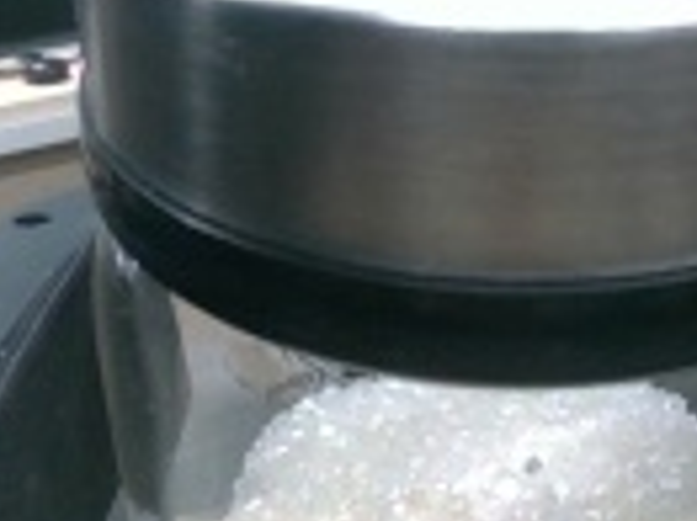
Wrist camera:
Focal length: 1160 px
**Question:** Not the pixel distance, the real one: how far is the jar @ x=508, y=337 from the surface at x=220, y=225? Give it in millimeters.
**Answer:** The distance is about 18 mm.

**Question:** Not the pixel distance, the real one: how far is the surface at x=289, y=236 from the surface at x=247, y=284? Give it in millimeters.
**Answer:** The distance is about 5 mm.

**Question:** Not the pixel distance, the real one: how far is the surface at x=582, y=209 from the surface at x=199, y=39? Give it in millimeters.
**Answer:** The distance is about 23 mm.

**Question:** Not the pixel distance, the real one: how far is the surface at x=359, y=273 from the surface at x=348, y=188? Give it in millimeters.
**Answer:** The distance is about 5 mm.

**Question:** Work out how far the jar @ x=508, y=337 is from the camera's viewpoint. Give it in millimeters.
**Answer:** 65 mm, roughly.

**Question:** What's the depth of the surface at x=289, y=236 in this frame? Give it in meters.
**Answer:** Roughly 0.065 m from the viewpoint.

